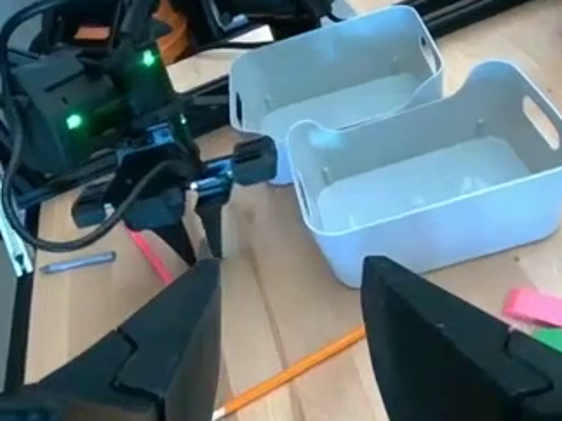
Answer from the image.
1. from the fingertips, is the red eraser under 0.6 m away
1. Yes
2. No
1
2. What's the sideways correction so the jaws line up with the orange pencil at pixel (324,355)?
1. 0.055 m to the left
2. 0.055 m to the right
2
3. What distance along the pointing axis separates the jaws from the orange pencil at pixel (324,355)?
1. 0.057 m
2. 0.119 m
3. 0.249 m
4. 0.521 m
3
